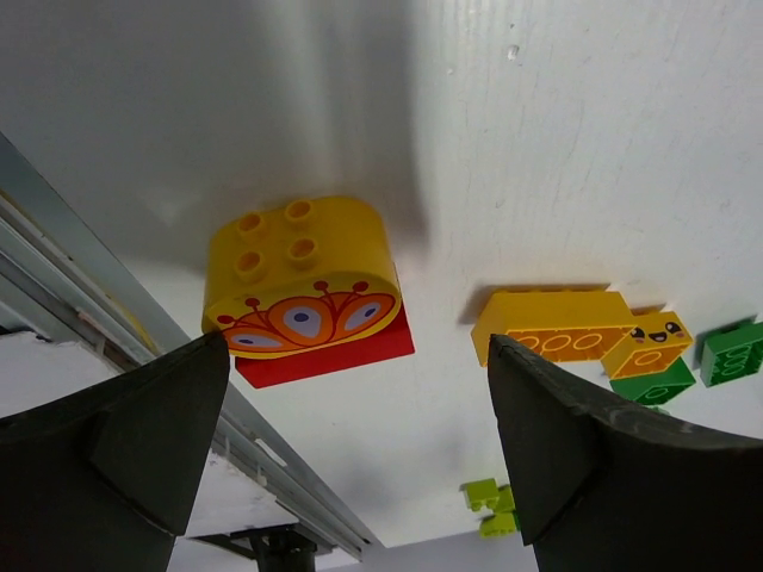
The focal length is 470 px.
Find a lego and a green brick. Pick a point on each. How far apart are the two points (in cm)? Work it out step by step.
Lego: at (568, 327), depth ≈ 19.6 cm
Green brick: at (732, 354), depth ≈ 27.9 cm
Offset in the image plane ≈ 13.7 cm
Depth offset = 27.9 − 19.6 = 8.3 cm
Distance = √(offset in the image plane² + depth offset²) = √(13.7² + 8.3²) = 16.0 cm
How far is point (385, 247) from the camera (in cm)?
15.0
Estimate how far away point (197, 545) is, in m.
0.536
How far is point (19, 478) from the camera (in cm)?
6.2
